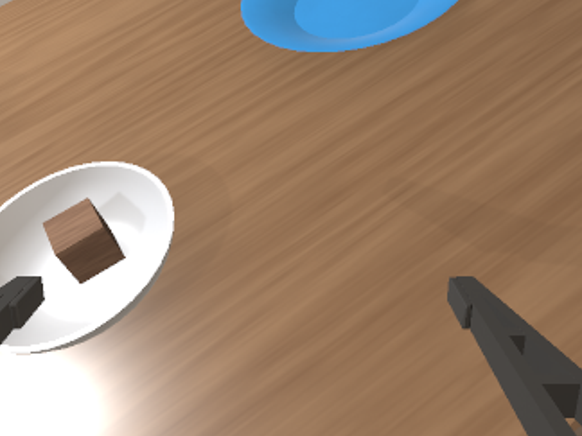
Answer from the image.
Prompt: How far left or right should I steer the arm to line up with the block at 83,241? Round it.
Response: From here, 9cm to the left.

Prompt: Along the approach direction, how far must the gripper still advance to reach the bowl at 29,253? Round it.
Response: Approximately 16cm.

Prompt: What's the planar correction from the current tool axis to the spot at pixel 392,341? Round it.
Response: That's 5cm to the right and 7cm down.

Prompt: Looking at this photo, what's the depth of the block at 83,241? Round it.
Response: It's roughly 29cm from the lens.

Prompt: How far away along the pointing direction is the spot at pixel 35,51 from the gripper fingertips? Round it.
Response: 35cm from the fingertips.

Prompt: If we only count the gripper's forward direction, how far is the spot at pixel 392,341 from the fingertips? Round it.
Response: The spot at pixel 392,341 is 9cm ahead.

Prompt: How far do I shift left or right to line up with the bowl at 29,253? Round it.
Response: It's 12cm to the left.

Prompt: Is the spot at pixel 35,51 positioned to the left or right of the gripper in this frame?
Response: Should be left.

